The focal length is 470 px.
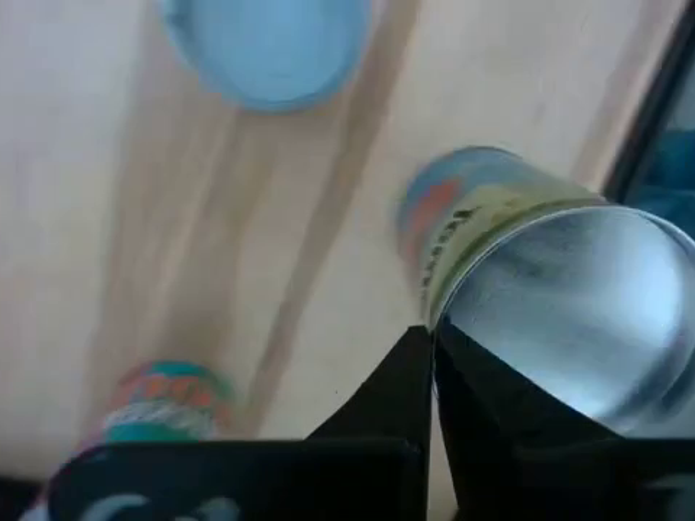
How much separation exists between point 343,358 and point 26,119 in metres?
0.175

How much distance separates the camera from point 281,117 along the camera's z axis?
21.3 centimetres

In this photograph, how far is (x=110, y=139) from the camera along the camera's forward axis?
0.680ft

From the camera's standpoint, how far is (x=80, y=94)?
20.2 centimetres

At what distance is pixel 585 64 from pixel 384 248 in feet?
0.446

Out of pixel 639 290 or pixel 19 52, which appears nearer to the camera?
pixel 639 290

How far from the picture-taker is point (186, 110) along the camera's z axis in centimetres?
20.8

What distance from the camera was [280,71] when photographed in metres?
0.165

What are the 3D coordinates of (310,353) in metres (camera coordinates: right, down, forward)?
(-0.019, 0.048, 0.245)

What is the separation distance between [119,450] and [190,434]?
6.82 inches

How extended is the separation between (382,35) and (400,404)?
0.612ft

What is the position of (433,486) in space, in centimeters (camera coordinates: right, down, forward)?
(5.2, 13.8, 27.8)

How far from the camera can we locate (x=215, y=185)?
0.217 meters

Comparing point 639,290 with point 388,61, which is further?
point 388,61

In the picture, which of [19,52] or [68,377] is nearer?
[19,52]

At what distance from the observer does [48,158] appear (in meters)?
0.206

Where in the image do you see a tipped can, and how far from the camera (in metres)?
[556,295], 0.123 metres

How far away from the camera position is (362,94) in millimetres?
214
